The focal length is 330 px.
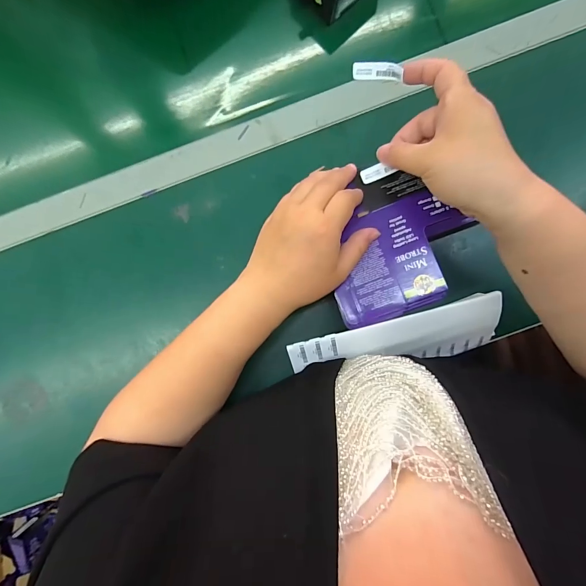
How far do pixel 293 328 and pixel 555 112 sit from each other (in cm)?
41.1

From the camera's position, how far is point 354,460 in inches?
8.41

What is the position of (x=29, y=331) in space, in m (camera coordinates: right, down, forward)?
(-0.318, 0.046, 0.397)

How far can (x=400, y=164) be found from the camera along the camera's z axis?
27.6 centimetres

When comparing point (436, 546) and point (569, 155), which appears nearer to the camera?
point (436, 546)

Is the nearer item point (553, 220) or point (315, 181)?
point (553, 220)

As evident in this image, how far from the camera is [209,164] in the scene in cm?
39.6

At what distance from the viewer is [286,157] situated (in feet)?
1.29

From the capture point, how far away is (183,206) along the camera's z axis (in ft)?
1.29

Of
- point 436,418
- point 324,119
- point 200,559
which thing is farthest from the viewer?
point 324,119

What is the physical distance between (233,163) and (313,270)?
0.20 meters

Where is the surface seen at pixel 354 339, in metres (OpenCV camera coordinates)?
(0.062, 0.046, 0.332)

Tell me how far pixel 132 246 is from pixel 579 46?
0.58m

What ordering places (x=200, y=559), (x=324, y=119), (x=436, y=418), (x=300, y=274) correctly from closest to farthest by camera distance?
(x=200, y=559) → (x=436, y=418) → (x=300, y=274) → (x=324, y=119)

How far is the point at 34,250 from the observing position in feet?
1.30

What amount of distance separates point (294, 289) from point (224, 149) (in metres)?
0.22

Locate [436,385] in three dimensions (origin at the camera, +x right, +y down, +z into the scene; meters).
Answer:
(0.104, 0.067, 0.239)

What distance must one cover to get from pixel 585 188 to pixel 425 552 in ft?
1.40

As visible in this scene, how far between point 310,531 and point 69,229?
0.41 m

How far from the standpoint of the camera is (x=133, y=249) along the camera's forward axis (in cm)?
39.6

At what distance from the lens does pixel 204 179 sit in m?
0.40

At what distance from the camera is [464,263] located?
1.238 feet
